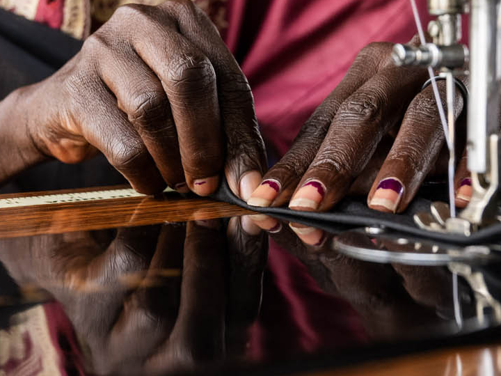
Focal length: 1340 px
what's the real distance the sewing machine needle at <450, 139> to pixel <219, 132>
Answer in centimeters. 9.8 cm
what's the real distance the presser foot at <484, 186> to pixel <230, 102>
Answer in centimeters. 11.9 cm
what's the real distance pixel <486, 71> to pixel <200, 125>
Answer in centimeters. 11.4 cm
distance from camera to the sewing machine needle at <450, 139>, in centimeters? 41.0 cm
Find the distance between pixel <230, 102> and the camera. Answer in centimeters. 49.1 cm
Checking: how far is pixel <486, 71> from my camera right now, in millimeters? 397 mm
